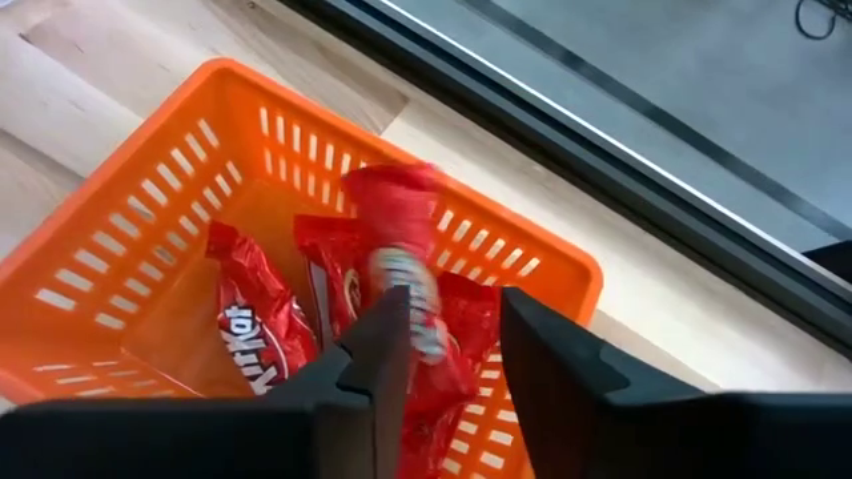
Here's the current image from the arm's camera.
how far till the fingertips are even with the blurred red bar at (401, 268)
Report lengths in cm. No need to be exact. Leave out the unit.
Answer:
4
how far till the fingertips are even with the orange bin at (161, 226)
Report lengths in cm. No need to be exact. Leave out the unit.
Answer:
5
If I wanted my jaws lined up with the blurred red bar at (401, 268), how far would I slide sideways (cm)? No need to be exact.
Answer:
left by 2
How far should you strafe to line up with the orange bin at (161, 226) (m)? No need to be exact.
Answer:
left by 0.10
